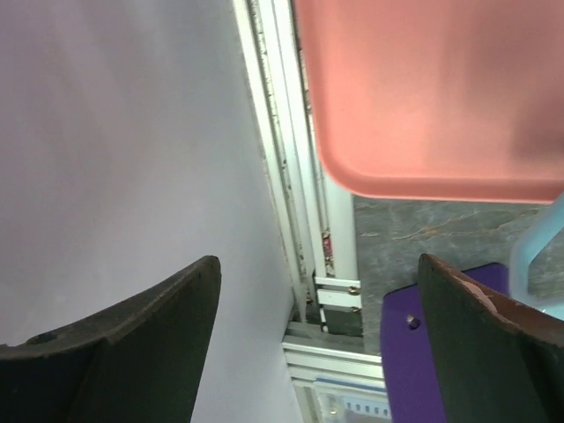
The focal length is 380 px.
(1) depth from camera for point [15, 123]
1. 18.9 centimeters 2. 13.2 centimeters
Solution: 2
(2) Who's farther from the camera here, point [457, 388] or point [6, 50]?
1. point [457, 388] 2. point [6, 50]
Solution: 2
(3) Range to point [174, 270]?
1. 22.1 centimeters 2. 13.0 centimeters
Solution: 1
